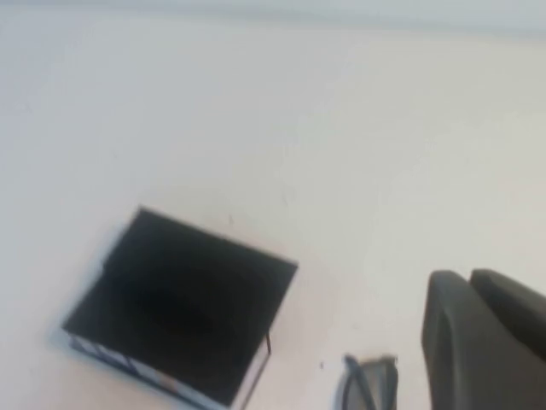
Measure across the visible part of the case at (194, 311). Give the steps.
Actual size ≈ 16.6 cm
Edge pixels: (102, 269), (269, 346)
Size in the image = √((269 − 102)² + (346 − 269)²) = 184 px
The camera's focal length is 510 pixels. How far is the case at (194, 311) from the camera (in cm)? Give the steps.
Depth = focal length × actual size / size in the image = 510 × 16.6 / 184 = 46.0 cm
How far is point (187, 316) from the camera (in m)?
0.432
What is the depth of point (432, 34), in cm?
69.6
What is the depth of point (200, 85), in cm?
67.3
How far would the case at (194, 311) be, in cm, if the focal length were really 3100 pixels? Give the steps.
Depth = focal length × actual size / size in the image = 3100 × 16.6 / 184 = 279.7 cm
